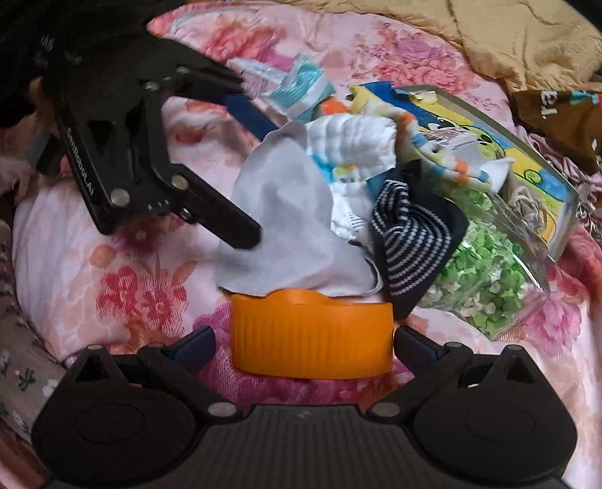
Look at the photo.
[INFO] pixel (353, 313) z distance from camera (inches): 5.2
[INFO] closer one (pixel (157, 314), pixel (503, 342)): pixel (157, 314)
[INFO] pixel (189, 340) depth (from camera) (inches): 4.1
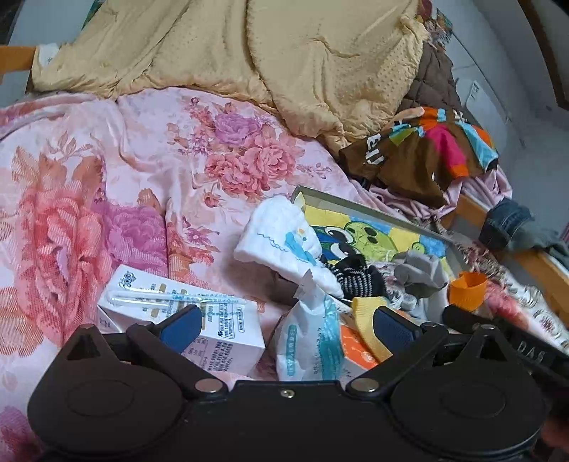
[INFO] pixel (263, 307) z distance from camera (inches): 10.2
[INFO] closer one (pixel (274, 221), pixel (393, 420)): pixel (393, 420)
[INFO] pixel (246, 94) depth (from camera) (inches): 25.4
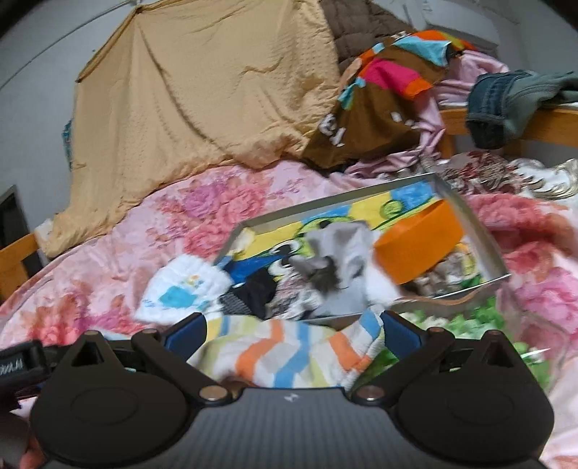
[INFO] pixel (372, 89) z distance from camera (inches): 20.0
[INFO] closer one (pixel (217, 113), pixel (434, 225)): pixel (434, 225)
[INFO] pixel (196, 127) depth (from camera) (inches): 32.3
